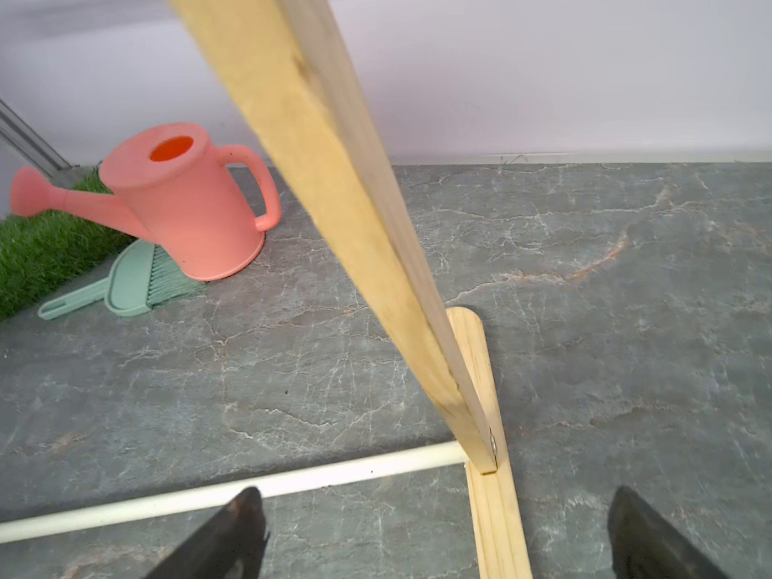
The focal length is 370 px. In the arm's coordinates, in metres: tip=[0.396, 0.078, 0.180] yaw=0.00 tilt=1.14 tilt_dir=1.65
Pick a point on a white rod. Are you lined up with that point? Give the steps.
White rod: pixel (427, 457)
Spot straight below the gripper: (482, 569)
Error right in the picture ≈ -0.033 m
Error up in the picture ≈ 0.060 m
Picture right, in the arm's axes = (cos(yaw), sin(yaw)) = (cos(0.00), sin(0.00)) = (1.000, 0.000)
Picture up, in the arm's axes = (-sin(yaw), cos(yaw)) = (0.000, 1.000)
Move = error right × picture right + error up × picture up = -0.033 × (1.000, 0.000) + 0.060 × (0.000, 1.000) = (-0.033, 0.060) m
Goal = tip + move = (0.396, 0.078) + (-0.033, 0.060) = (0.363, 0.138) m
Length of the move = √((-0.033)² + 0.060²) = 0.068 m
Lined up (within 0.02 m)? 0.068 ≥ 0.02, so no
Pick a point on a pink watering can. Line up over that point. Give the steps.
Pink watering can: pixel (176, 201)
Spot straight below the gripper: (482, 569)
Error right in the picture ≈ -0.245 m
Error up in the picture ≈ 0.249 m
Picture right, in the arm's axes = (cos(yaw), sin(yaw)) = (cos(0.00), sin(0.00)) = (1.000, 0.000)
Picture up, in the arm's axes = (-sin(yaw), cos(yaw)) = (0.000, 1.000)
Move = error right × picture right + error up × picture up = -0.245 × (1.000, 0.000) + 0.249 × (0.000, 1.000) = (-0.245, 0.249) m
Goal = tip + move = (0.396, 0.078) + (-0.245, 0.249) = (0.151, 0.327) m
Length of the move = √((-0.245)² + 0.249²) = 0.349 m
Lined up to begin with (within 0.02 m)? 0.349 ≥ 0.02, so no
